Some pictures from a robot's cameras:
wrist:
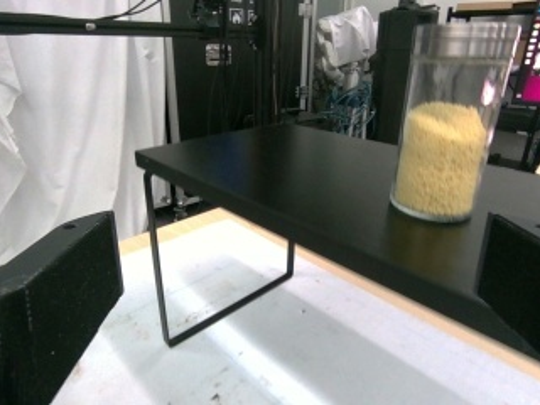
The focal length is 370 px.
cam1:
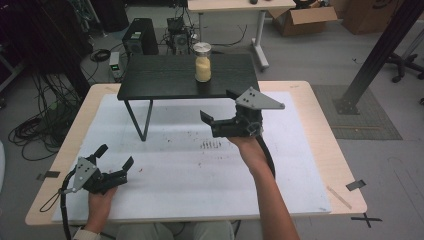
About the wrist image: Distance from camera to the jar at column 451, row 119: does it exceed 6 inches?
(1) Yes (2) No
(1) Yes
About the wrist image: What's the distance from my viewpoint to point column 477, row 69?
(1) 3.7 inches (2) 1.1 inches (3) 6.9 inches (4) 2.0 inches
(3) 6.9 inches
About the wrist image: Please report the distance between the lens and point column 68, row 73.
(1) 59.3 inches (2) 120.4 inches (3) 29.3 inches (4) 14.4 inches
(1) 59.3 inches
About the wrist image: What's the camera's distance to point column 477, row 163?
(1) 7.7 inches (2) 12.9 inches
(1) 7.7 inches
